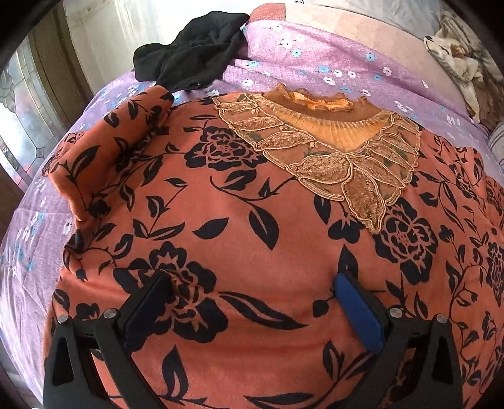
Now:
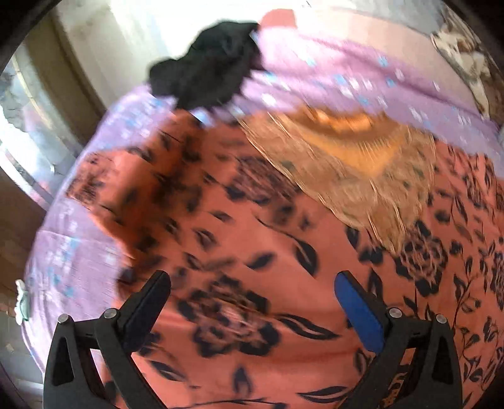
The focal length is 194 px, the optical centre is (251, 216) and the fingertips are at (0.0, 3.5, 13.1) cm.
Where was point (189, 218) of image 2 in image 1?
[144, 185]
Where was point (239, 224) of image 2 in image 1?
[193, 190]
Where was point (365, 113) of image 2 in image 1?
[345, 97]
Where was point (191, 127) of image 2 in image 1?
[162, 99]
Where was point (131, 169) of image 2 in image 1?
[96, 132]
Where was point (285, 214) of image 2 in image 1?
[244, 180]
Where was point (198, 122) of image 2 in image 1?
[172, 99]
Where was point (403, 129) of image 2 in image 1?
[385, 114]
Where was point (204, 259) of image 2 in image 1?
[152, 226]
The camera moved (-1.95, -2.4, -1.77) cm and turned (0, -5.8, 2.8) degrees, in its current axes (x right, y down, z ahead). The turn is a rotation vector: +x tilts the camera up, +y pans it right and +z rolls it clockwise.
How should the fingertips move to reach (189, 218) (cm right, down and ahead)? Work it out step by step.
In image 1: (144, 185)
Lens distortion: too large to triangulate
Depth by eye ≈ 17.3 cm
Right of the camera ≈ -5.7 cm
Down from the camera ≈ 0.2 cm
Offset = (right, down, depth) − fingertips = (-5.7, 0.2, 17.3) − (0.0, 3.5, 13.1) = (-5.7, -3.3, 4.2) cm
Would the fingertips close on that exact spot? no
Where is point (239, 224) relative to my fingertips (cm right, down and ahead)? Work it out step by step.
In image 1: (193, 190)
Lens distortion: small
Corrected for the turn = (193, 190) rotated by (0, 5.8, -2.8) degrees = (213, 193)
Disparity in y = 193 − 224 = -31 px
Pixels from centre = 193 − 216 = -23 px
Depth = (focal length × move down − pixels from centre × move ahead) ÷ disparity = (194 × (-2.4) − (-23) × (-1.77)) ÷ (-31) = (-465.6 − 40.71) ÷ (-31) = -506.31 ÷ (-31) = 16.3 cm
Right of the camera = (x − centre x) × depth ÷ focal length = (239 − 251) × 16.3 ÷ 194 = -1.0 cm
Down from the camera = (y − centre y) × depth ÷ focal length = (224 − 216) × 16.3 ÷ 194 = 0.7 cm
Offset = (right, down, depth) − fingertips = (-1.0, 0.7, 16.3) − (0.0, 3.5, 13.1) = (-1.0, -2.8, 3.2) cm
Would the fingertips close on that exact spot? no
